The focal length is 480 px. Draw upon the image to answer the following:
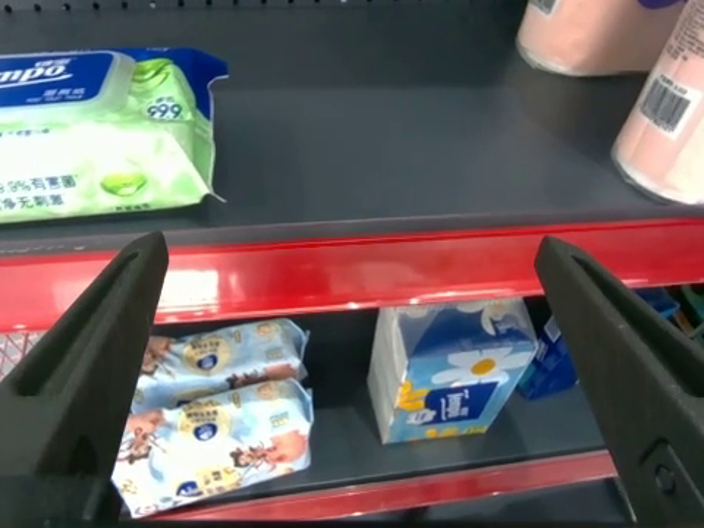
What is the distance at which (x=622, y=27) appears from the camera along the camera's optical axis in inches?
14.16

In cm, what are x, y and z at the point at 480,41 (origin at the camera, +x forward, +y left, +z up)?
(41.8, -10.8, 18.8)

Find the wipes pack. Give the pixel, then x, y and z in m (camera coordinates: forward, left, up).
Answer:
(25, 140), at (0.207, 0.147, 0.056)

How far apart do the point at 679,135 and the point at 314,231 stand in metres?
0.204

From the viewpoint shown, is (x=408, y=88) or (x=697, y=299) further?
(x=697, y=299)

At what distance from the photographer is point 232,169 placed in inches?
11.05

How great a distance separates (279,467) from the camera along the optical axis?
541mm

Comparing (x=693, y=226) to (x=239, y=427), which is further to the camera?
(x=239, y=427)

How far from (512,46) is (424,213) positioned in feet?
0.765

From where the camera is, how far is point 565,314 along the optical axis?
0.116 meters

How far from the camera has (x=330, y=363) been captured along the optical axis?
67.5 cm

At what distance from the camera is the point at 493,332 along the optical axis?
48.8cm

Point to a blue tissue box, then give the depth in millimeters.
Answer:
(452,373), 499 millimeters

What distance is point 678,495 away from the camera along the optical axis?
79 millimetres

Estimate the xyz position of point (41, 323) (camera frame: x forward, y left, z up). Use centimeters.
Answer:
(24.0, 16.3, -3.1)

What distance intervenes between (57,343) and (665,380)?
10.6 cm

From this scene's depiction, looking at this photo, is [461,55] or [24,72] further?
[461,55]

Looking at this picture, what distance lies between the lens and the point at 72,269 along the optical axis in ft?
0.764

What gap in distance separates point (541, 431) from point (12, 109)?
0.662 meters
